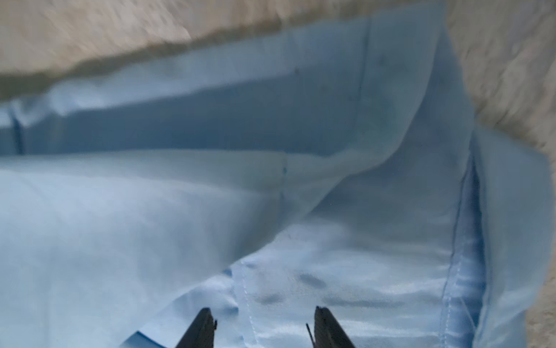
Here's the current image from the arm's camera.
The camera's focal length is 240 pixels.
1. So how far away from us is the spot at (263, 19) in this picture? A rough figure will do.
10 centimeters.
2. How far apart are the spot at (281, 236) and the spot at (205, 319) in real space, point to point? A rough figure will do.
5 centimeters.
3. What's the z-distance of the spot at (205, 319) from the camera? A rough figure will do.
8 centimeters.
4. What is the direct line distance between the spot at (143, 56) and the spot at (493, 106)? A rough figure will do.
15 centimeters.
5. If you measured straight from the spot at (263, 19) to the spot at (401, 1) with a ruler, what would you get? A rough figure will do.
5 centimeters.
